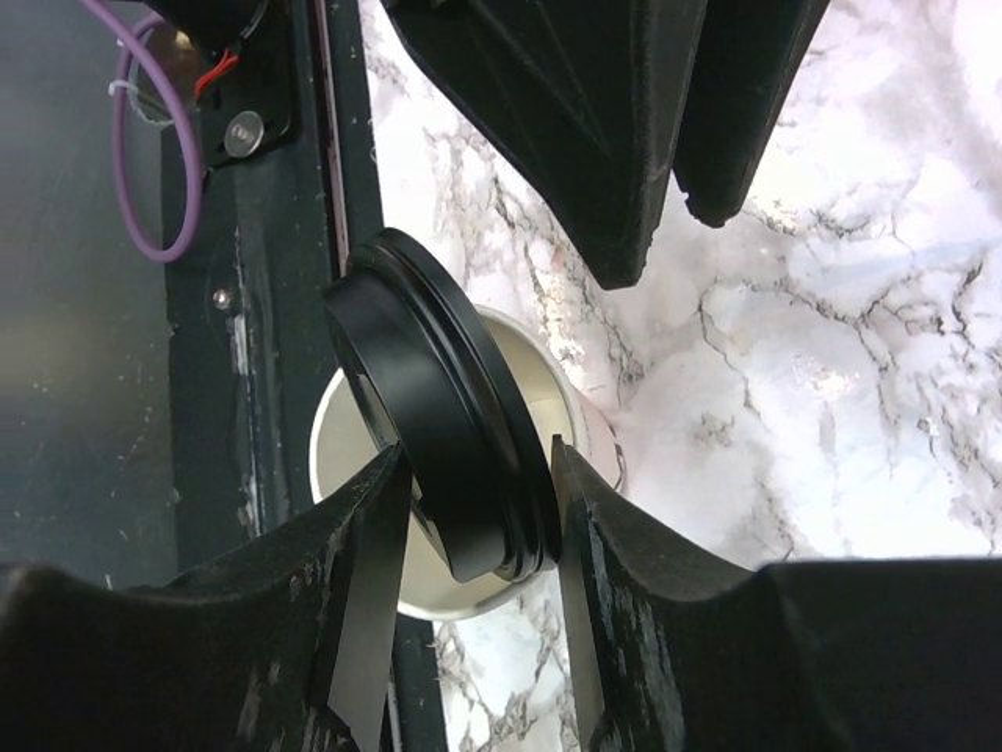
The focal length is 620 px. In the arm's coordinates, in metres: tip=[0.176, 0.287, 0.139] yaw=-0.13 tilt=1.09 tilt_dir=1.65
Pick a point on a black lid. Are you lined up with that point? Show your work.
Black lid: pixel (429, 376)
Spot straight below the gripper: (480, 460)
Gap right in the picture ≈ 0.007 m (measured parallel to the ground, though from here the point appears left of the landing spot)
Gap up in the picture ≈ 0.013 m
Picture right, in the arm's axes = (cos(yaw), sin(yaw)) = (cos(-0.13), sin(-0.13)) = (0.992, -0.130)
Picture up, in the arm's axes = (-sin(yaw), cos(yaw)) = (0.130, 0.992)
Move = gap right * picture right + gap up * picture up = 0.007 * (0.992, -0.130) + 0.013 * (0.130, 0.992) = (0.009, 0.012) m
Target = tip + move = (0.176, 0.287) + (0.009, 0.012) = (0.185, 0.299) m
Distance to move = sqrt(0.009^2 + 0.012^2) = 0.015 m
Lined up (within 0.02 m)? 0.015 < 0.02, so yes
